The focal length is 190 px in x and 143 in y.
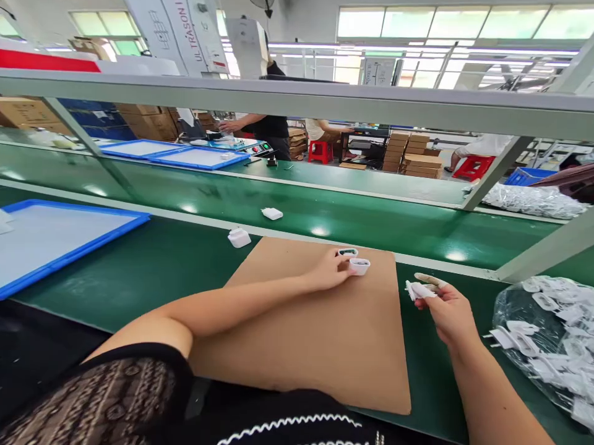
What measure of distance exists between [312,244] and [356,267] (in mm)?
180

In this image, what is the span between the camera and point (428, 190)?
2.867ft

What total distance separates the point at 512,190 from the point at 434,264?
715mm

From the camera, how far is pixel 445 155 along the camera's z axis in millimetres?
2810

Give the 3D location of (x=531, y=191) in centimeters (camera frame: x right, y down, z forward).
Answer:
(102.4, -18.4, 66.8)

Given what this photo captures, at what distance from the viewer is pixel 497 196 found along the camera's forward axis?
0.671 meters

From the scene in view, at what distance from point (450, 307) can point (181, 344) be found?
380mm

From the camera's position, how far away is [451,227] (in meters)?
0.725

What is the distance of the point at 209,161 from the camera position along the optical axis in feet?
4.059

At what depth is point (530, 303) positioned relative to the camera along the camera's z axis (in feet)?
1.097

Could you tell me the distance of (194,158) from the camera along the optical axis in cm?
128.3

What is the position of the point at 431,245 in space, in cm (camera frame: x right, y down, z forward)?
(64.2, 14.8, 81.8)

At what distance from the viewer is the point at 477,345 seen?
222mm

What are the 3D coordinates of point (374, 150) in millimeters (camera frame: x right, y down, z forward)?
(1212, -1509, 2892)

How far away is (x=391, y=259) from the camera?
47.0cm

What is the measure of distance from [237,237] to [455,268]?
0.582m
